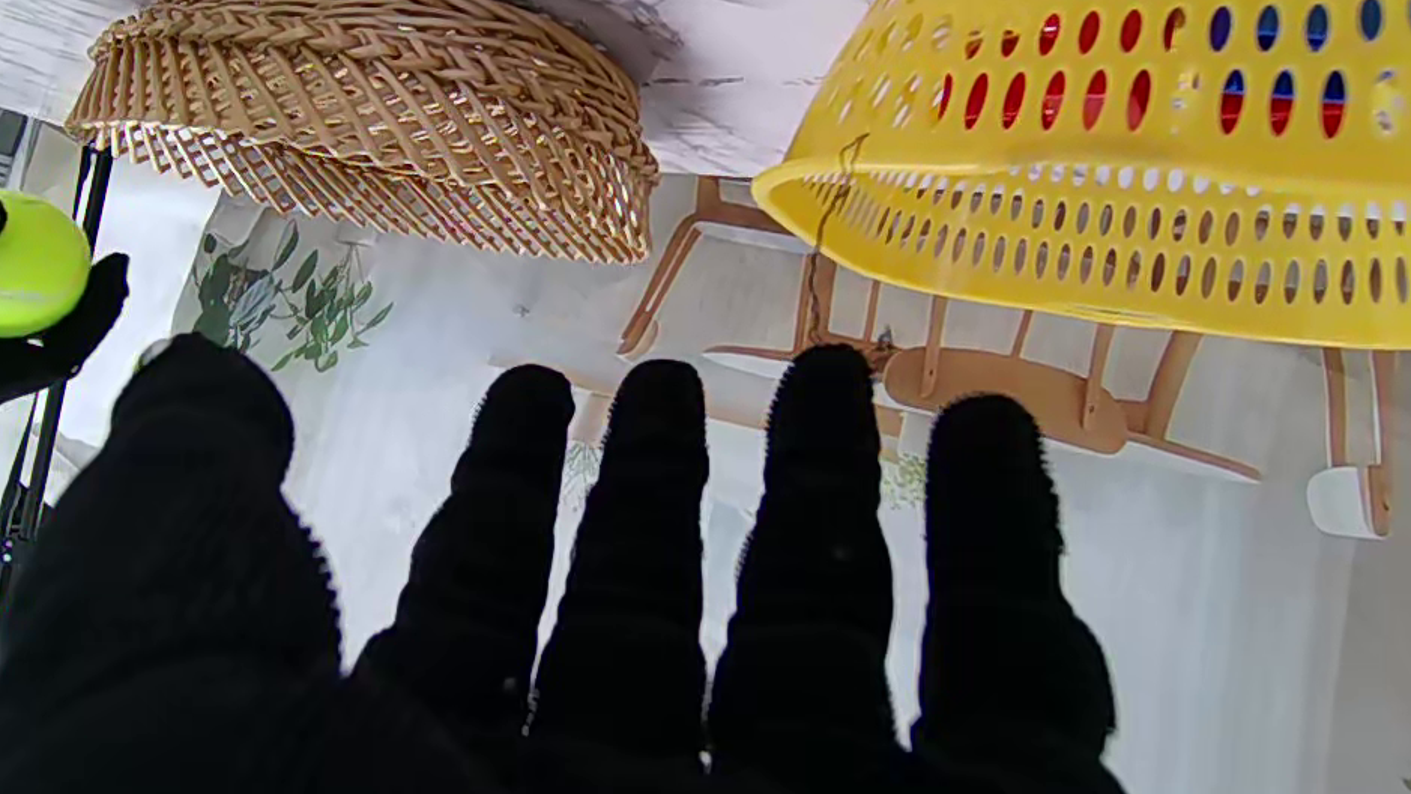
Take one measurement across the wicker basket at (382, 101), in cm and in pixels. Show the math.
True size ≈ 24.4 cm
Edges: (95, 45), (648, 150)
Apparent size = √((648 - 95)² + (150 - 45)²) = 563 px
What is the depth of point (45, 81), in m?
0.660
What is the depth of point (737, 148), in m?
0.420
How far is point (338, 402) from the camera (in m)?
0.927
